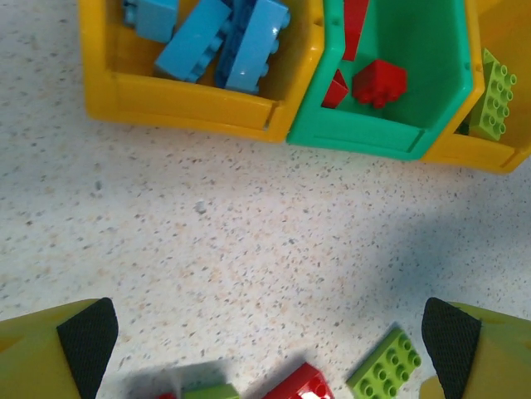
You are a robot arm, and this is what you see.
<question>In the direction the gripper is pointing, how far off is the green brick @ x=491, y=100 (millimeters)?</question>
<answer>224</answer>
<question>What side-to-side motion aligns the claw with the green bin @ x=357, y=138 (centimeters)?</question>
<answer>right by 6.1</answer>
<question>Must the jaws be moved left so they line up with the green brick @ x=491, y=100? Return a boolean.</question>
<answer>false</answer>
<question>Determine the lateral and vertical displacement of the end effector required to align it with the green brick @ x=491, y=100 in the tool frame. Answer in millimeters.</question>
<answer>right by 192, up by 22</answer>
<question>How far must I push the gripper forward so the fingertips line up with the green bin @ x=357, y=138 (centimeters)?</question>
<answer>15.7</answer>
